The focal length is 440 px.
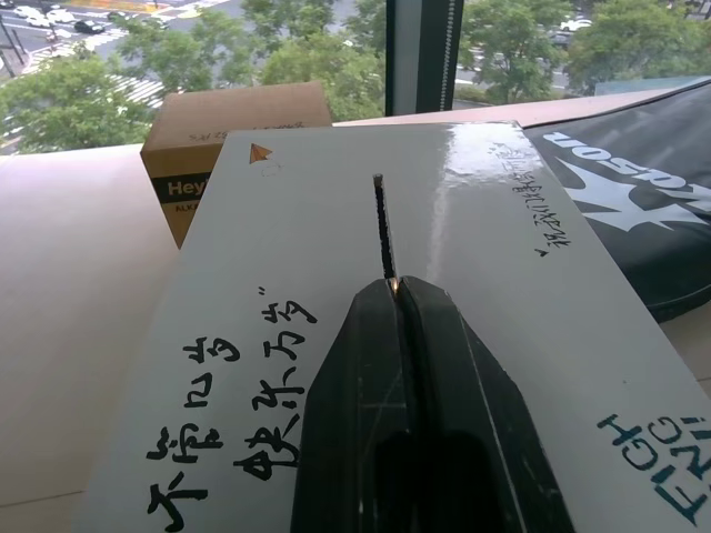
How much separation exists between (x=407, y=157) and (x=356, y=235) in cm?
4.8

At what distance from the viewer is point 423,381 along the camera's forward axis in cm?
6.5

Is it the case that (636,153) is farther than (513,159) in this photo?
Yes

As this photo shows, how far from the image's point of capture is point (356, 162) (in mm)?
160

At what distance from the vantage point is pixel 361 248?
0.414 feet

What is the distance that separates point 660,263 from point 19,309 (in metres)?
0.361

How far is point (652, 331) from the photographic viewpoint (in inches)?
4.37

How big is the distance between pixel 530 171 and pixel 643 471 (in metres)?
0.103

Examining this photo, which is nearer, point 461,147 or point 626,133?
point 461,147

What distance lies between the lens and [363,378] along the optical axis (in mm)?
64

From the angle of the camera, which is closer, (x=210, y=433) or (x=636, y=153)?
(x=210, y=433)

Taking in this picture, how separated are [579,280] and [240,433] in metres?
0.097

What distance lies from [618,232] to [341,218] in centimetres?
17.8

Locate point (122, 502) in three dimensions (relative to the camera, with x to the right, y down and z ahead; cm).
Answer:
(-4.2, 4.2, 7.7)

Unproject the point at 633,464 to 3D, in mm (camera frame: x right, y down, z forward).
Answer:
(52, 37, 83)

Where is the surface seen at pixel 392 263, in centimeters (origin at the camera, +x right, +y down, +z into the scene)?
(1.0, -0.1, 12.2)

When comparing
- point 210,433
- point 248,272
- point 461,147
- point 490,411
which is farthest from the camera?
point 461,147

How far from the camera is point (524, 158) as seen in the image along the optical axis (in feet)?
0.525

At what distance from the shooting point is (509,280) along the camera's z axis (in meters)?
0.118

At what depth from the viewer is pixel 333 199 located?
0.144 metres

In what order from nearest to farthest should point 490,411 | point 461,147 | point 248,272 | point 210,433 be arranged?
point 490,411 → point 210,433 → point 248,272 → point 461,147

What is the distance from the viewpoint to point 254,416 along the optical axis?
89 mm

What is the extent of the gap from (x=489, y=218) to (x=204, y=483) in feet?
0.344
